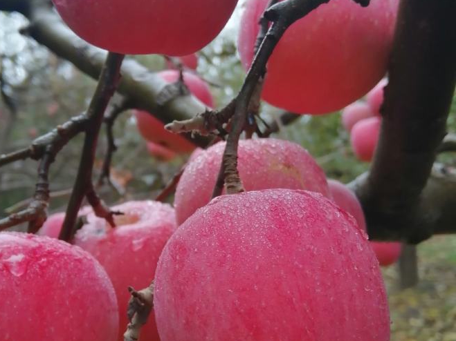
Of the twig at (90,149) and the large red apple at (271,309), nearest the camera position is the large red apple.
